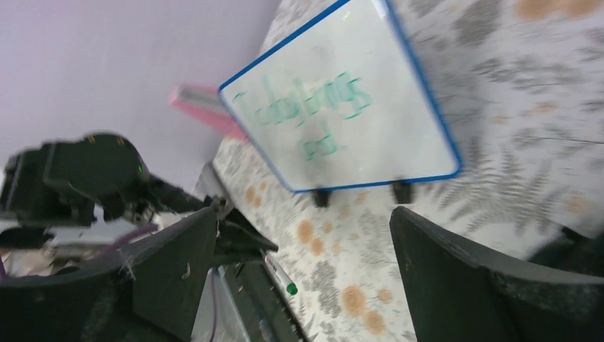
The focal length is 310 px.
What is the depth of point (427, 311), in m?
0.106
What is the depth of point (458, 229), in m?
0.337
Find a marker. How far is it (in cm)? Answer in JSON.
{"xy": [273, 266], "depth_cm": 43.9}
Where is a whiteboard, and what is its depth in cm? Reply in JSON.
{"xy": [330, 103], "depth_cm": 35.8}
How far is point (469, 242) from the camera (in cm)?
9.9
